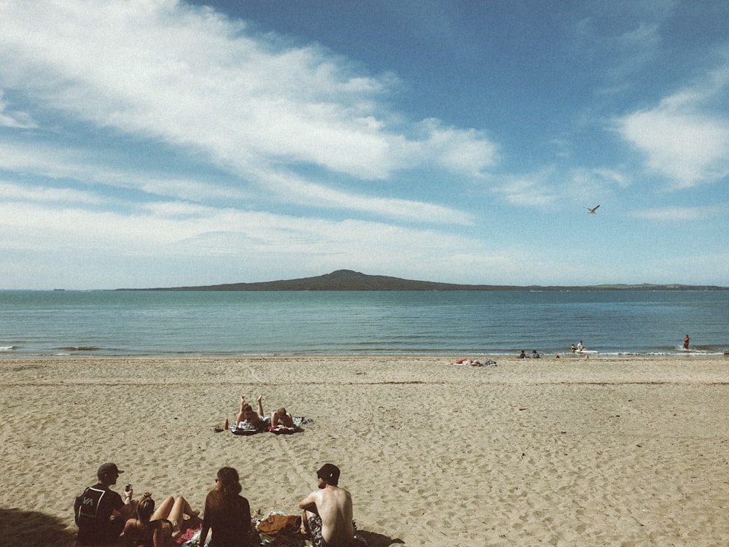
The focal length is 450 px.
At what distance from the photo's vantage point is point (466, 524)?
22.3 ft

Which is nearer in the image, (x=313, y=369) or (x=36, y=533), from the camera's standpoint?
(x=36, y=533)

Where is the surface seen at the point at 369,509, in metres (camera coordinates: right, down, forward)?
(0.08, 3.82, 7.31)

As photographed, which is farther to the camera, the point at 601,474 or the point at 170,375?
the point at 170,375

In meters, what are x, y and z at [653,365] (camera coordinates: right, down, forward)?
(16.07, 5.13, 25.11)

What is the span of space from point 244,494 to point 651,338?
47.2 m

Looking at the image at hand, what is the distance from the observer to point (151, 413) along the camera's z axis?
1317 cm

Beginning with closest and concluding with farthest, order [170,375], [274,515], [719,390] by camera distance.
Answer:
[274,515] → [719,390] → [170,375]

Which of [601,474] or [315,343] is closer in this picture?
[601,474]

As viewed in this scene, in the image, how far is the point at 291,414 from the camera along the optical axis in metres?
13.3

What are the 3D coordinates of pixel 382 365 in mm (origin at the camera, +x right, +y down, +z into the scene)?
(983, 5033, 24844)

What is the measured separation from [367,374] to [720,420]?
43.1 feet

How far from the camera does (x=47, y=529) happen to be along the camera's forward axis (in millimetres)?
6562

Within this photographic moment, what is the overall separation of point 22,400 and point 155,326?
43.9 metres

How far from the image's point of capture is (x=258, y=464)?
9.14 meters

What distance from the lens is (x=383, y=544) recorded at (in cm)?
627

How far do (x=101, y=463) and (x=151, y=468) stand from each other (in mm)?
1245

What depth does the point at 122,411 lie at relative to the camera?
13.3m

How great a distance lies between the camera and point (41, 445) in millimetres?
10055

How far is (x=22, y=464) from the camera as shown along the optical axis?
8961 mm

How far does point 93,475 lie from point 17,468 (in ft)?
5.08

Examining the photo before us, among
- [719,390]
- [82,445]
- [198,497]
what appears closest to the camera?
[198,497]

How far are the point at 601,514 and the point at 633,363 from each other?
73.2ft
